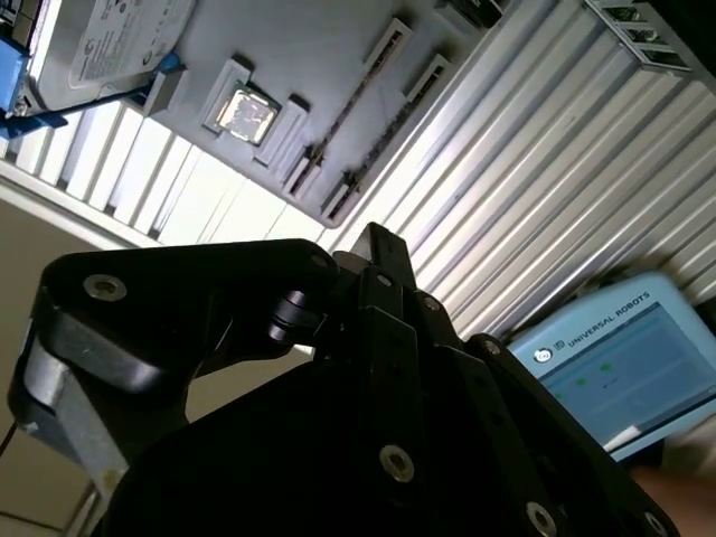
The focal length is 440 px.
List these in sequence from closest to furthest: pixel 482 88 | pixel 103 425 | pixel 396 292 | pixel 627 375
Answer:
pixel 103 425 < pixel 396 292 < pixel 482 88 < pixel 627 375

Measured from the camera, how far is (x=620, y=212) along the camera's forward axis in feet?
1.242

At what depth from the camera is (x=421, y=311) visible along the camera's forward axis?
11.7 centimetres

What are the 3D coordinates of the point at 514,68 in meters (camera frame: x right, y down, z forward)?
(0.114, -0.145, 0.320)

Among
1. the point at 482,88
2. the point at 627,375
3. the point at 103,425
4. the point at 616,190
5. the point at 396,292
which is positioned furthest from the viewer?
the point at 627,375

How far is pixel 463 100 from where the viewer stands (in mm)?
331

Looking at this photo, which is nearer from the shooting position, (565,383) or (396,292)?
(396,292)

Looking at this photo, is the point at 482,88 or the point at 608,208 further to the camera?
the point at 608,208

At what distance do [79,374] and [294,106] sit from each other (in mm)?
280

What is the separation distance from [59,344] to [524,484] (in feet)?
0.249

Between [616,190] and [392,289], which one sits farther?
[616,190]

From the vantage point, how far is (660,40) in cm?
27.1

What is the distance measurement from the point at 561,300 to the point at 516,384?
0.359m

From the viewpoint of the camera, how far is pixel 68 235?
388 millimetres

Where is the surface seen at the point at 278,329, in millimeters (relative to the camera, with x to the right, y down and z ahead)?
(-19, 15, 105)

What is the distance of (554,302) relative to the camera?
427 mm

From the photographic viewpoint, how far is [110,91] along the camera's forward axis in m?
0.252

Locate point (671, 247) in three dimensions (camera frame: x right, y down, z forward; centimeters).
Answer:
(28.6, -1.8, 39.7)

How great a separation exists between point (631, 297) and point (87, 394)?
423 millimetres

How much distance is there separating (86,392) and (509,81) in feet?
1.109

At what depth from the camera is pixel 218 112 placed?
31.8 centimetres

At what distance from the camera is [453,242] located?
15.42 inches

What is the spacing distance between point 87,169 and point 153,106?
0.344ft
